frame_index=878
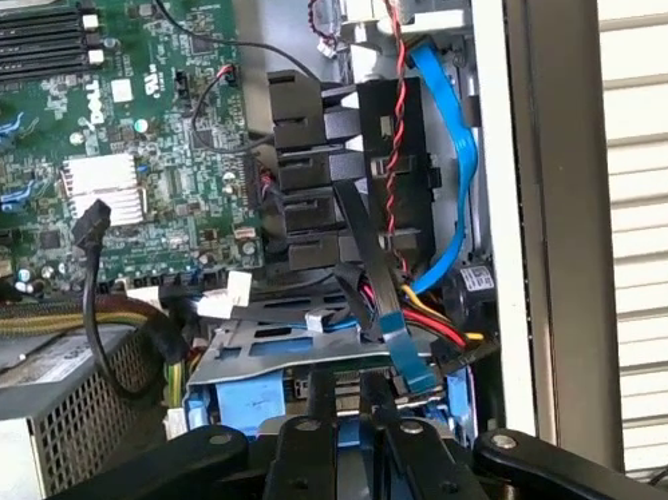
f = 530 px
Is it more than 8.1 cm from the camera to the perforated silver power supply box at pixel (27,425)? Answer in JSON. {"answer": true}
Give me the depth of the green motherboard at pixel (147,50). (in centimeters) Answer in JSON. {"answer_cm": 32.4}
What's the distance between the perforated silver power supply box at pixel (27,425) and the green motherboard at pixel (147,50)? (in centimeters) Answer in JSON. {"answer_cm": 23.2}
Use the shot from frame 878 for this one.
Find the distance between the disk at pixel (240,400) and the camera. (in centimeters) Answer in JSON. {"answer_cm": 21.1}
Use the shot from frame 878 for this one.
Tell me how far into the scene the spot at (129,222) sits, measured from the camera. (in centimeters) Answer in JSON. {"answer_cm": 33.1}
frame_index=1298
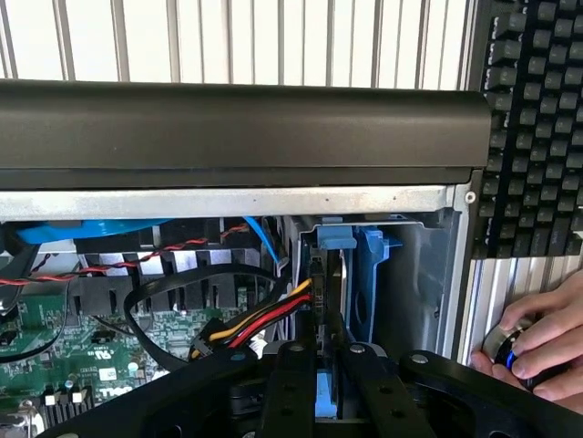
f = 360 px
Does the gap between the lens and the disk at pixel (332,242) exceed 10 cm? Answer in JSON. {"answer": true}
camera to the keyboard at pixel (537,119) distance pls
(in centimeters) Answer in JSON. {"answer_cm": 29.4}
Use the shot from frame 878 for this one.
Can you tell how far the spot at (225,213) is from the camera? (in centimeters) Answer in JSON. {"answer_cm": 34.0}
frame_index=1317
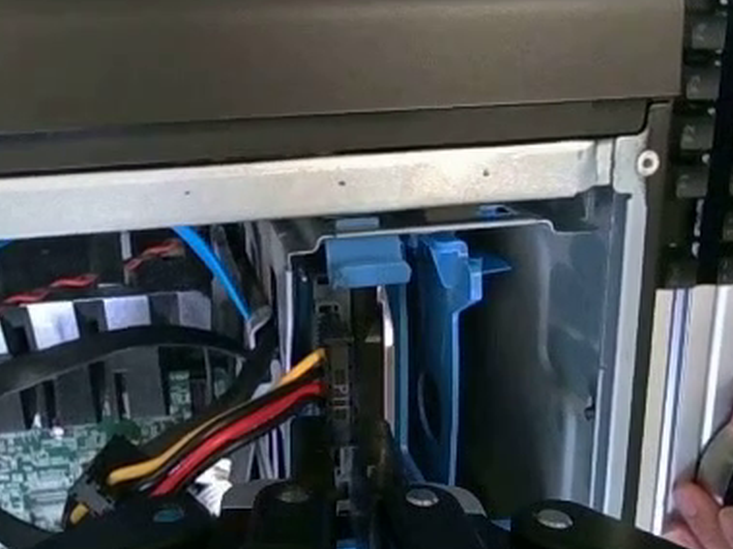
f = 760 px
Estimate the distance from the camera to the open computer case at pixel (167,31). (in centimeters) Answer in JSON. {"answer_cm": 12.4}
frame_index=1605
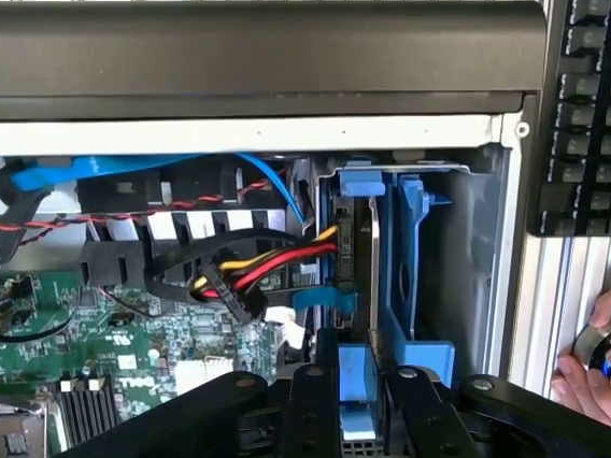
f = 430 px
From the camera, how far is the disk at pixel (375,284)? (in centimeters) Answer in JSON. {"answer_cm": 17.9}
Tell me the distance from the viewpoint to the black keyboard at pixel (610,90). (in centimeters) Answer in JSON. {"answer_cm": 26.8}
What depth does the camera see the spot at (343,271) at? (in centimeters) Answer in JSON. {"answer_cm": 16.9}
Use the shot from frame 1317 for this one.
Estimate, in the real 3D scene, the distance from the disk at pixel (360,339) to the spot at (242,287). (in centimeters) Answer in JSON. {"answer_cm": 5.3}
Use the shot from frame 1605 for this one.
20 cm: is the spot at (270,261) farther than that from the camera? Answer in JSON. {"answer": false}
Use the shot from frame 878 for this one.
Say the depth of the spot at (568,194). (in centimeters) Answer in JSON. {"answer_cm": 19.3}
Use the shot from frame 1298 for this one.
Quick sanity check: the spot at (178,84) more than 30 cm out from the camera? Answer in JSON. {"answer": false}
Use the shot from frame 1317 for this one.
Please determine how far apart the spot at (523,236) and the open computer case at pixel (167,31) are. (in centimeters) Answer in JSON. {"answer_cm": 11.6}
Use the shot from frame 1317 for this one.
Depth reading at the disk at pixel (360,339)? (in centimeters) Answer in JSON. {"answer_cm": 17.2}
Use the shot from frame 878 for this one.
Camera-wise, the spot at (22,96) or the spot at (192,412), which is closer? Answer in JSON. {"answer": "spot at (192,412)"}
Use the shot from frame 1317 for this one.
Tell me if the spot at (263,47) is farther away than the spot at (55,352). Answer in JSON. {"answer": false}
